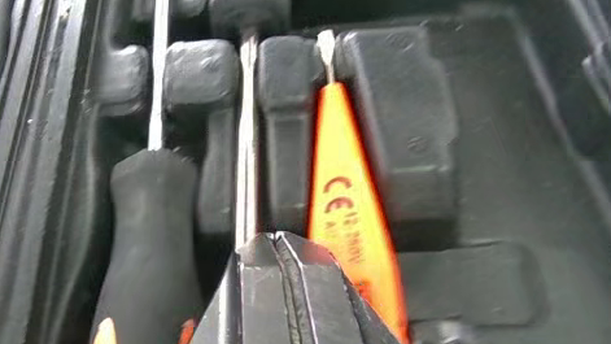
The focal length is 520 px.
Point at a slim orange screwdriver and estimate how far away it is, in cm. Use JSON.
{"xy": [348, 223], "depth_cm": 10.4}
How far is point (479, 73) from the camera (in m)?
0.135
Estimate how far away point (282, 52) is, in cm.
12.3
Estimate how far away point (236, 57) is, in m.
0.127
